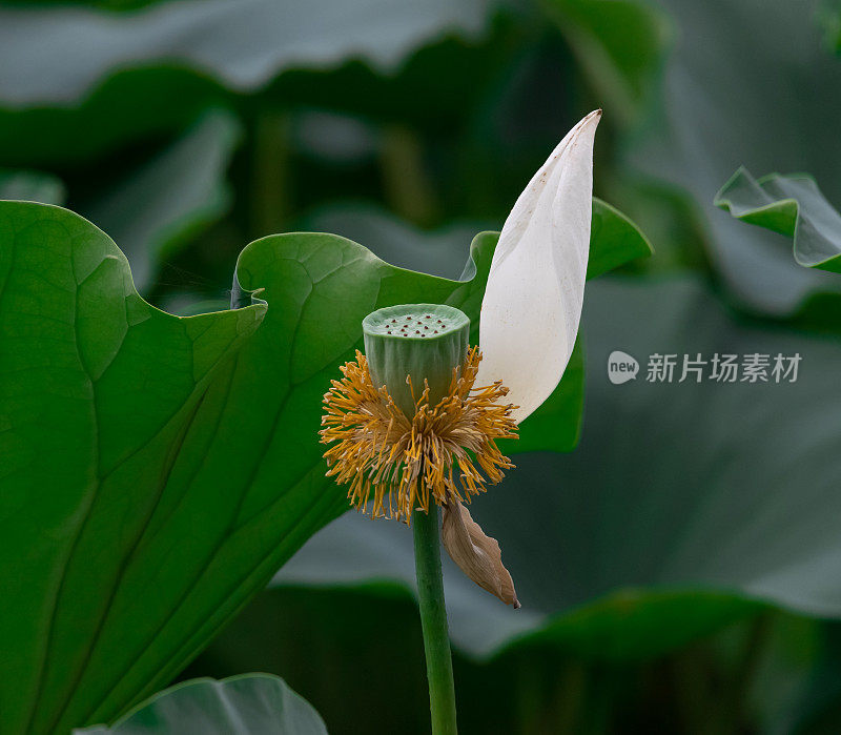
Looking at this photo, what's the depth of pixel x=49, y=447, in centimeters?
about 58.1 centimeters

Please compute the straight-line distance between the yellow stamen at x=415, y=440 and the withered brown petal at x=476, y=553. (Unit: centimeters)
about 4.5 centimeters

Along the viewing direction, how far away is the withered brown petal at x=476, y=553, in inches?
about 19.3 inches

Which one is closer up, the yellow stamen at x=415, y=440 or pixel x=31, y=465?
the yellow stamen at x=415, y=440

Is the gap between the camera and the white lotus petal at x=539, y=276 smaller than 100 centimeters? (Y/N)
Y

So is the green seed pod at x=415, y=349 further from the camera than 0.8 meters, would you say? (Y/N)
N

